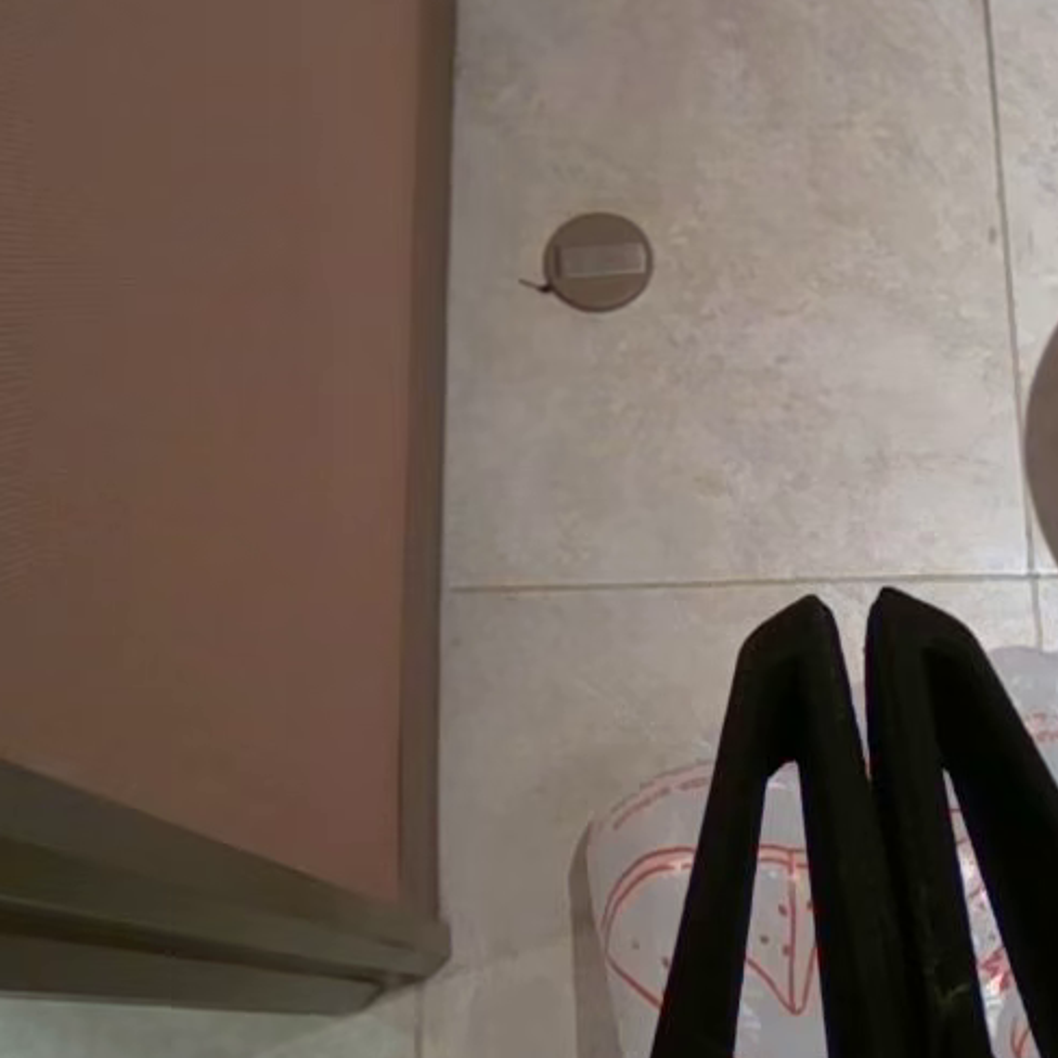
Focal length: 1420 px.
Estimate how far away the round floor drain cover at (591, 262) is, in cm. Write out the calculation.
Physical span ≈ 5.6 cm
Edge pixels: (545, 262), (651, 262)
Span in the image = 651 − 545 = 106 px
Distance from the camera = focal length × physical span / span in the image = 1420 × 5.6 / 106 = 75.0 cm
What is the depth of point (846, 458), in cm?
72.0
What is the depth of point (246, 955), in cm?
43.9
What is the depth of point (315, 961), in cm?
48.4
